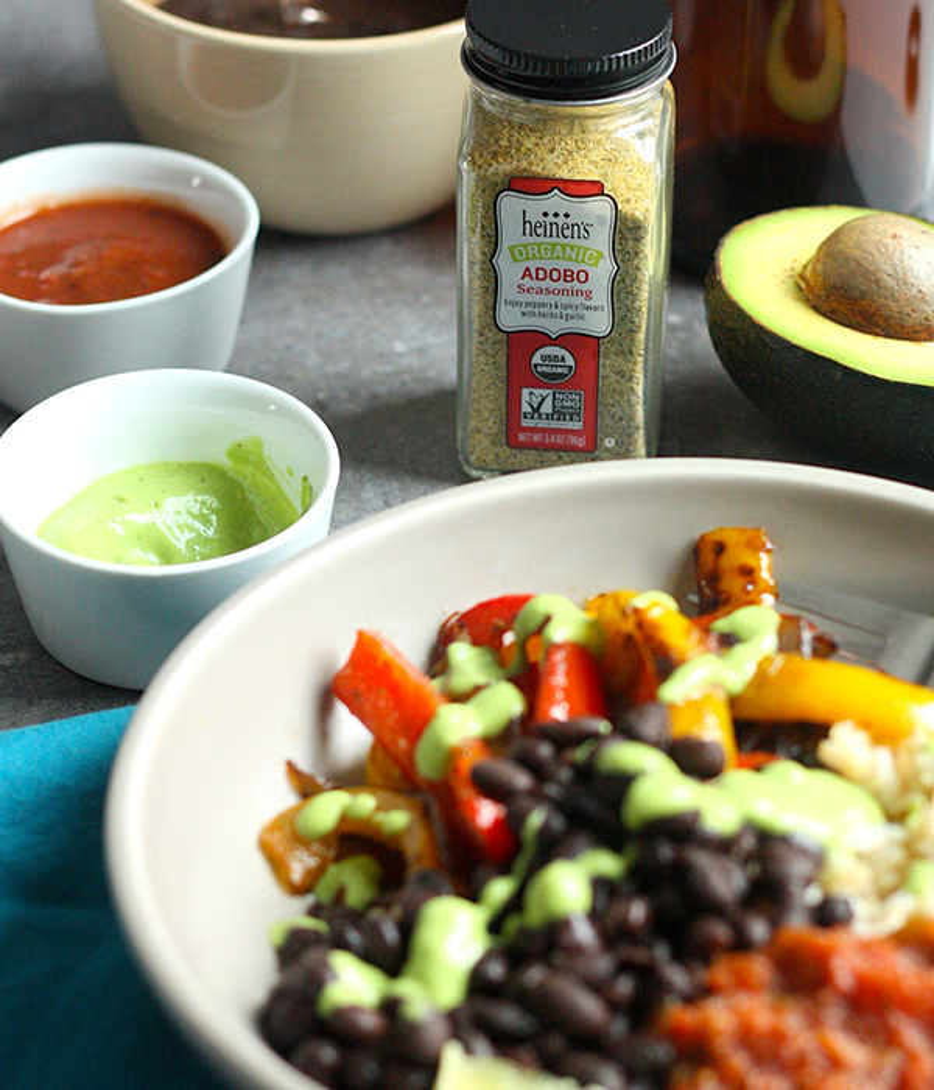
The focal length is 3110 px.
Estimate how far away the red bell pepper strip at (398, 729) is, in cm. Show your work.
Endpoints: (351, 650), (518, 846)
Physical size: about 5.1 cm
Apparent size = sqrt((518 - 351)^2 + (846 - 650)^2) = 257 px
Depth = focal length * physical size / apparent size = 3110 * 5.1 / 257 = 61.7 cm
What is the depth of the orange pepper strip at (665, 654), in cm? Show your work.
Endpoints: (664, 593), (727, 767)
Physical size: about 3.6 cm
Apparent size = sqrt((727 - 664)^2 + (767 - 593)^2) = 185 px
Depth = focal length * physical size / apparent size = 3110 * 3.6 / 185 = 60.5 cm
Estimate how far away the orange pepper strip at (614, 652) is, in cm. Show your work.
Endpoints: (610, 592), (618, 696)
Physical size: about 2.1 cm
Apparent size = sqrt((618 - 610)^2 + (696 - 592)^2) = 104 px
Depth = focal length * physical size / apparent size = 3110 * 2.1 / 104 = 62.8 cm
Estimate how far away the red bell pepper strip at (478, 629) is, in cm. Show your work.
Endpoints: (435, 657), (531, 594)
Physical size: about 2.4 cm
Apparent size = sqrt((531 - 435)^2 + (657 - 594)^2) = 115 px
Depth = focal length * physical size / apparent size = 3110 * 2.4 / 115 = 64.9 cm
